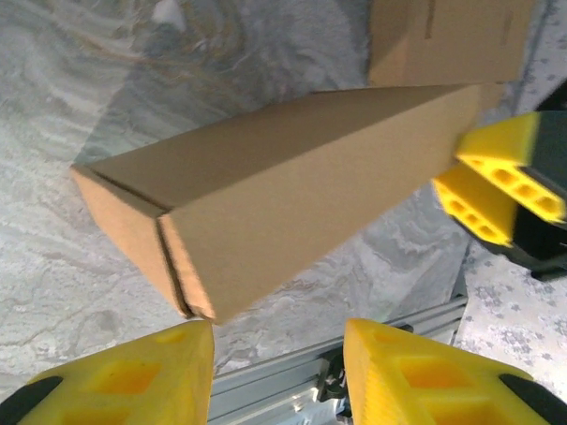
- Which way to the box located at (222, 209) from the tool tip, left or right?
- left
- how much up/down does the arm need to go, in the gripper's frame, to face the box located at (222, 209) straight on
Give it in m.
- up 0.019 metres
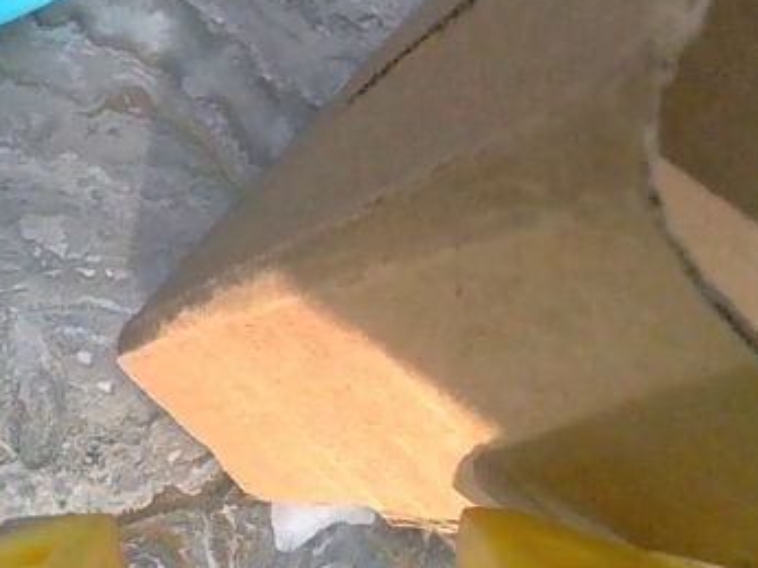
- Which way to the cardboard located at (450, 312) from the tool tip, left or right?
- right
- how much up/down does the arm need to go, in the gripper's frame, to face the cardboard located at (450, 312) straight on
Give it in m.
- up 0.035 metres
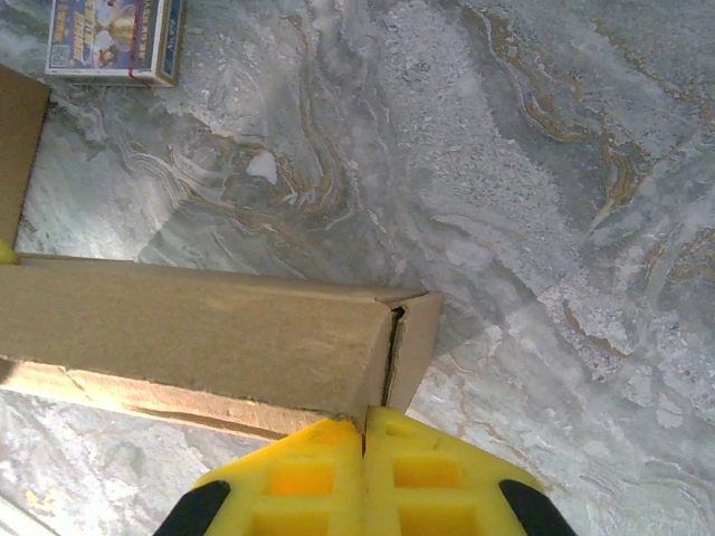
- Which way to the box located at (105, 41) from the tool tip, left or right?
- left
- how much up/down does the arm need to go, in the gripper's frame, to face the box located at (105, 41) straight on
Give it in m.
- up 0.085 metres
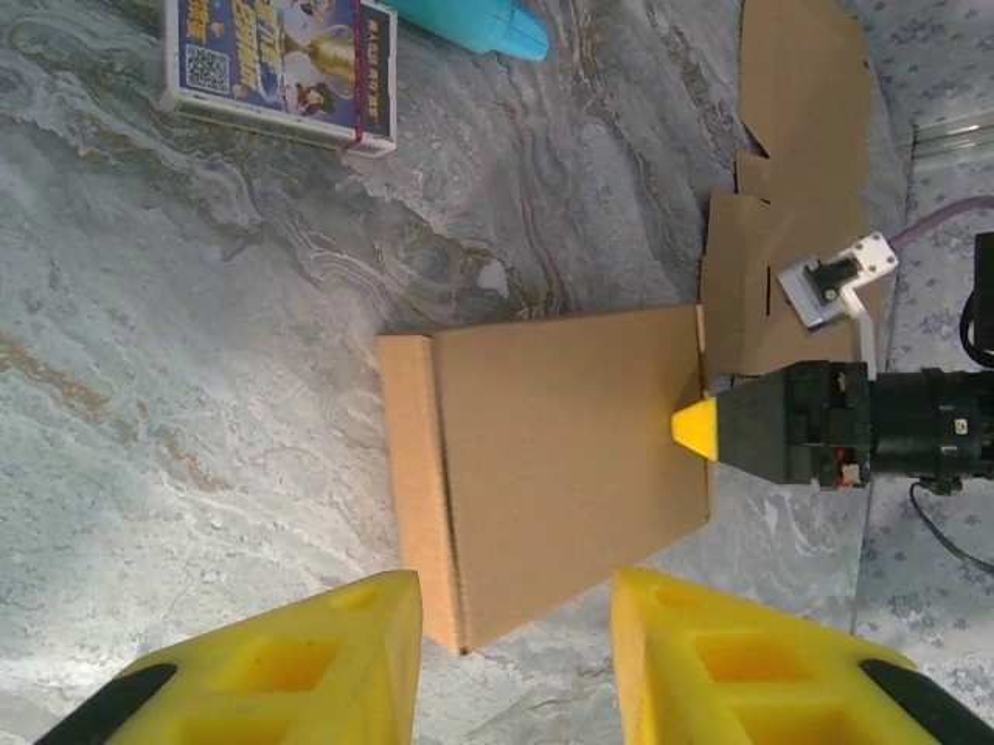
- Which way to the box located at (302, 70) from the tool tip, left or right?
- left
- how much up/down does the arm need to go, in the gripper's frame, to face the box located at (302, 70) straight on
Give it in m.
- up 0.077 metres
